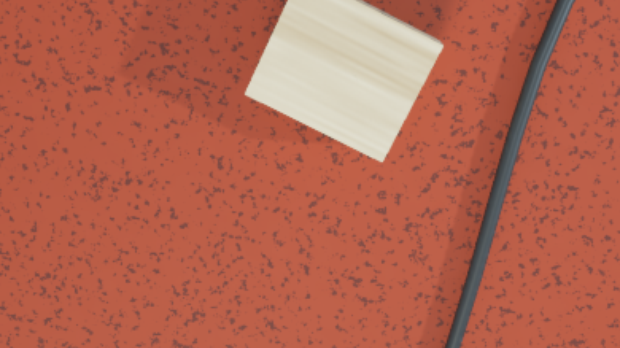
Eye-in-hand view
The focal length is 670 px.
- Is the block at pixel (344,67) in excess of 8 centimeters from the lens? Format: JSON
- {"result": true}
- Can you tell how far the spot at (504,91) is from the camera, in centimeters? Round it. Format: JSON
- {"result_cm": 20}
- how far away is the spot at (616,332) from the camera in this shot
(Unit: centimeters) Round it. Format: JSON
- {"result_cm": 21}
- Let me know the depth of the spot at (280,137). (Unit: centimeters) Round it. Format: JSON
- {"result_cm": 21}
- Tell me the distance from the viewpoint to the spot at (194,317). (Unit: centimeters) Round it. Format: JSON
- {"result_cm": 23}
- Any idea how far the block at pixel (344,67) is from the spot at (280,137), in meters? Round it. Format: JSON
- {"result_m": 0.04}
